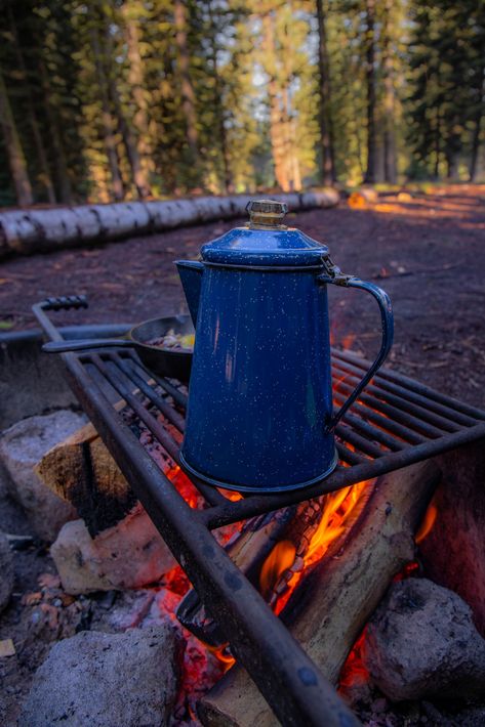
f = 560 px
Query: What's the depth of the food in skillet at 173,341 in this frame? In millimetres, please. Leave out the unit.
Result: 670
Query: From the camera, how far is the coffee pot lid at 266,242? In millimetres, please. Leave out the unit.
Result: 431
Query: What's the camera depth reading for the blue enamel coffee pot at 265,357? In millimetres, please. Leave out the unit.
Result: 436
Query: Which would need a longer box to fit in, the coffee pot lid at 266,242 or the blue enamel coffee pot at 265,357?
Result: blue enamel coffee pot
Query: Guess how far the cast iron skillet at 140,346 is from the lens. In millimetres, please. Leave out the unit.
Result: 626
